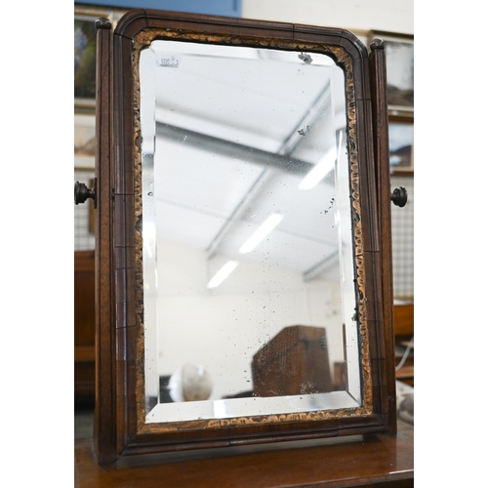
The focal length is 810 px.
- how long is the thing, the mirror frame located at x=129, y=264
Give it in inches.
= 21.5
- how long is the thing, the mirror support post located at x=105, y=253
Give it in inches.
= 22.1
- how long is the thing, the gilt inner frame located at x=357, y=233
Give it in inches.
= 20.5
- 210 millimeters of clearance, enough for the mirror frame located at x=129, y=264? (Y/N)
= N
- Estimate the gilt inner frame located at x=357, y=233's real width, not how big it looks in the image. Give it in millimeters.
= 304
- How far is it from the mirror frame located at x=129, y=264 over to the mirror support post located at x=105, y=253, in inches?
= 1.3
